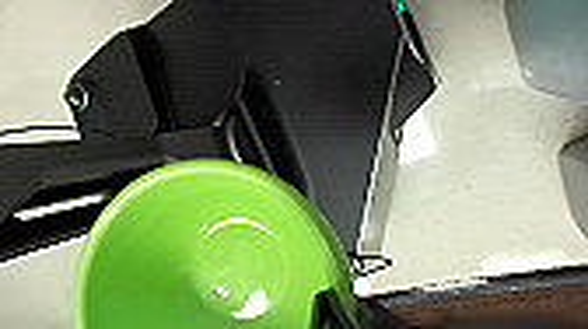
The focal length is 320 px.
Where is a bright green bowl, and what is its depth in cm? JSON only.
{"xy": [211, 253], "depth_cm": 19.0}
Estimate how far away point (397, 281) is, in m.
0.755
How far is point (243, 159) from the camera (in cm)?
41.6
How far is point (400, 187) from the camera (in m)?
0.710
